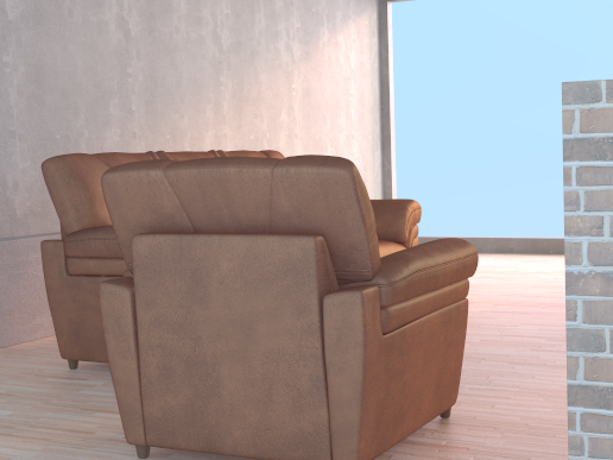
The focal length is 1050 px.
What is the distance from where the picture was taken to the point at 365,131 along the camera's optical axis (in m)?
9.54

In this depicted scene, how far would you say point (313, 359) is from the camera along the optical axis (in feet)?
9.52

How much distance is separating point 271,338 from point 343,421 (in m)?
0.30

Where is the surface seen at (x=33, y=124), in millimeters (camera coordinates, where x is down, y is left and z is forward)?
(-577, 1486, 5756)

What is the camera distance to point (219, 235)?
2992mm

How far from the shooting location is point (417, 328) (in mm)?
3172

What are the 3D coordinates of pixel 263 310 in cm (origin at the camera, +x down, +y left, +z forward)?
(23, 12, 295)

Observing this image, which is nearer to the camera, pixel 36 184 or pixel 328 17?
pixel 36 184

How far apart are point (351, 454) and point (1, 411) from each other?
1641 mm

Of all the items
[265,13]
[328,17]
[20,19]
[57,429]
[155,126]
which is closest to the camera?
[57,429]

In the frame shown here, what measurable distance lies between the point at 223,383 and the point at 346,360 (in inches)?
16.0

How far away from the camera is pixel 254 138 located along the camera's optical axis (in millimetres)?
7820

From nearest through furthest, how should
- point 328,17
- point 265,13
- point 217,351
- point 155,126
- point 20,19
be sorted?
point 217,351, point 20,19, point 155,126, point 265,13, point 328,17

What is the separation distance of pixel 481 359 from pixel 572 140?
101 inches

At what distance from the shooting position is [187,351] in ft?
10.1

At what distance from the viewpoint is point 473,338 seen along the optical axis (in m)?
5.18

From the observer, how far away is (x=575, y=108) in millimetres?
2203

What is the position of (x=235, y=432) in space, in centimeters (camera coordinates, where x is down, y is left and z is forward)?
(58, 20, 306)

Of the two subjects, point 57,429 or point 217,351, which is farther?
point 57,429

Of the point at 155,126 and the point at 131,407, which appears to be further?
the point at 155,126

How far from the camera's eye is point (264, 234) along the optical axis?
9.62ft

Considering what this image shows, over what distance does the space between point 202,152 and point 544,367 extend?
2191 millimetres

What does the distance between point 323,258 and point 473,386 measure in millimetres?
1465
